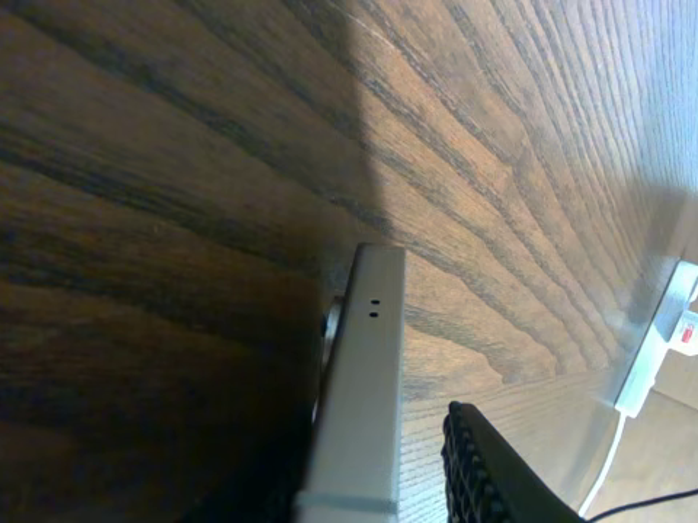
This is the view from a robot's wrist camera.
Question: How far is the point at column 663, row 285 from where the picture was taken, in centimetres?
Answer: 54.0 centimetres

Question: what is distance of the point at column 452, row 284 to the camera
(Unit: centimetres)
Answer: 12.4 centimetres

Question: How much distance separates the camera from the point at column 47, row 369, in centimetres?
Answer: 5.7 centimetres

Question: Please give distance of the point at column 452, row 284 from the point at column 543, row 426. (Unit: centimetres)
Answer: 21.0 centimetres

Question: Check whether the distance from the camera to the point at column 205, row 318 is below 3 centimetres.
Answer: no

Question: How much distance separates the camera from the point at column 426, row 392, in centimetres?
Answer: 13.7 centimetres

